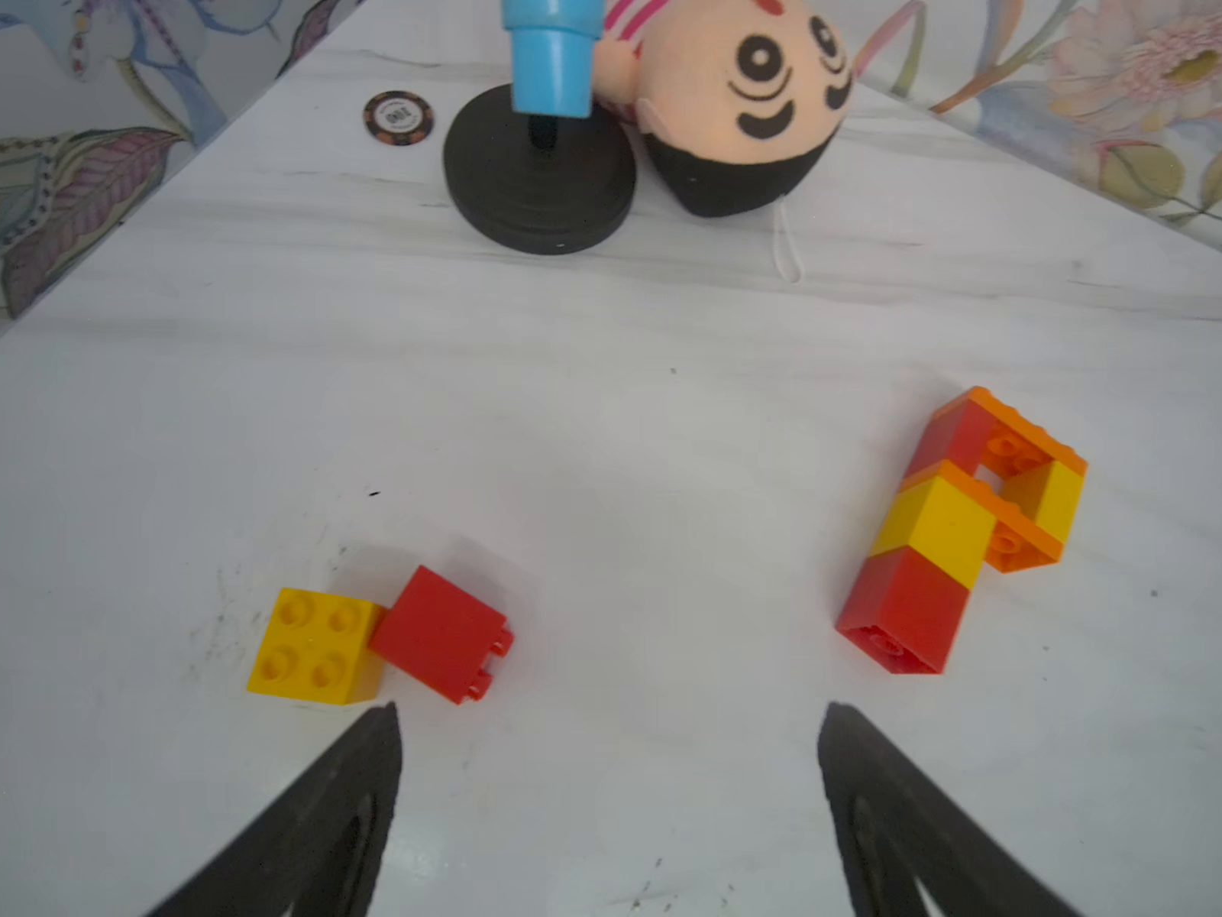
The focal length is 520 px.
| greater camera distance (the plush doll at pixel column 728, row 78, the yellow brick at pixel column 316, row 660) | the plush doll |
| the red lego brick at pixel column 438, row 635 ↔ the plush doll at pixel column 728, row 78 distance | 10 inches |
